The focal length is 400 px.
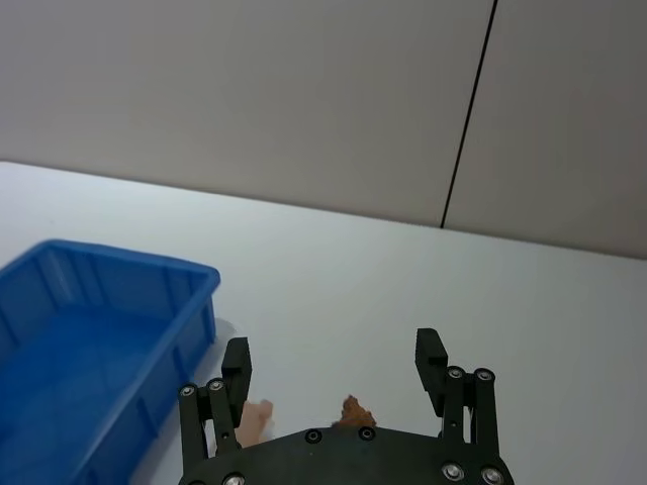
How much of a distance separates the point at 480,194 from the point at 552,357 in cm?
22.7

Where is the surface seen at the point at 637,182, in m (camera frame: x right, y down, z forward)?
(0.372, -0.071, 0.464)

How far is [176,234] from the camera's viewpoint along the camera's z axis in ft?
1.685

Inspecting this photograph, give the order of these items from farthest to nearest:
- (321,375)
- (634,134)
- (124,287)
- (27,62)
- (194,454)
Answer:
(27,62), (634,134), (124,287), (321,375), (194,454)

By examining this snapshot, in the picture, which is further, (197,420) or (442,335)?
(442,335)

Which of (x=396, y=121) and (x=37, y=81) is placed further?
(x=37, y=81)

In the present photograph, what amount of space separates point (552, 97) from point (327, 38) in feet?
0.861

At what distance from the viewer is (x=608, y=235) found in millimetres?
508

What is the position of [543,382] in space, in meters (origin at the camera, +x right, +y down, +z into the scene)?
(0.195, 0.123, 0.347)

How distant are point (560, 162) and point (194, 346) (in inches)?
17.94

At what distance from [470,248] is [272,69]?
0.339 meters

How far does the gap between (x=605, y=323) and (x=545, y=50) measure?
0.967 ft

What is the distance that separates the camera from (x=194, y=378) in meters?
0.334

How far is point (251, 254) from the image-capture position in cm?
48.8

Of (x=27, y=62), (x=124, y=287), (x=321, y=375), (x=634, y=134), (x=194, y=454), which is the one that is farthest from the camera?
(x=27, y=62)

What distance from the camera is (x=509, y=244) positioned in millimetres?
526

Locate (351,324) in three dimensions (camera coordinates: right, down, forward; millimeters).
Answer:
(30, 82, 398)

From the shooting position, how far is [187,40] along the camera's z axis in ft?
1.641

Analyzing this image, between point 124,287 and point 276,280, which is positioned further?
point 276,280

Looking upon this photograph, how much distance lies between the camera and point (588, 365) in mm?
365

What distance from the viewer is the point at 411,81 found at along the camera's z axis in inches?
18.29

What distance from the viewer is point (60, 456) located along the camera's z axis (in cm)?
27.6

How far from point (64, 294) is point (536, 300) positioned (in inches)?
19.40
